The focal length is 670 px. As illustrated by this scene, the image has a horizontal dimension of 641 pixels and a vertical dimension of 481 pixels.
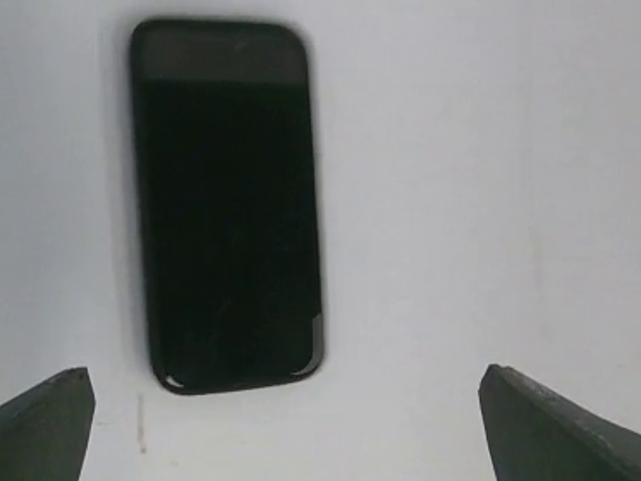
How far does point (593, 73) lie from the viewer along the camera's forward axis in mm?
359

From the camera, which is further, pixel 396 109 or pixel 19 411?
pixel 396 109

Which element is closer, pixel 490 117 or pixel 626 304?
pixel 490 117

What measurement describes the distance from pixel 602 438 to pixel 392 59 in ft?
0.796

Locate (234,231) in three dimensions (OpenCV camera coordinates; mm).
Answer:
(-36, -4, 277)

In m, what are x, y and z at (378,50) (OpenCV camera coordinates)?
(0.026, -0.085, 0.313)

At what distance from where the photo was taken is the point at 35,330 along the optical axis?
0.836 ft

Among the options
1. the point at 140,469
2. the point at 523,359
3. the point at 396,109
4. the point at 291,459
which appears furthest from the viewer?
the point at 523,359

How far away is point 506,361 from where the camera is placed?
0.337 meters

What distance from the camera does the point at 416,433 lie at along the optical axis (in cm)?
31.7

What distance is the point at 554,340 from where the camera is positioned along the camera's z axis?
348mm

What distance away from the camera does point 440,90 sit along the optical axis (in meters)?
0.325

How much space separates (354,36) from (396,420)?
17.7cm

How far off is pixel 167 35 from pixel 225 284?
0.101 m

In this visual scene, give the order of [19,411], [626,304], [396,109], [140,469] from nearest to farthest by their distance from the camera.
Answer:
[19,411] → [140,469] → [396,109] → [626,304]

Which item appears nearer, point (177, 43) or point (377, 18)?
point (177, 43)

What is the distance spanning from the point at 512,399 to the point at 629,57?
299 mm

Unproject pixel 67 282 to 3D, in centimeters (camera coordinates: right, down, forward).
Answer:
(-10.0, 1.7, 26.0)

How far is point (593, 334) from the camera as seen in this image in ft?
1.173

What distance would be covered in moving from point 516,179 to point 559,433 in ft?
0.816

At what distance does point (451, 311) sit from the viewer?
32.5 centimetres

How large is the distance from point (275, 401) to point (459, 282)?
10.7 centimetres

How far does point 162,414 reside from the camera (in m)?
0.272
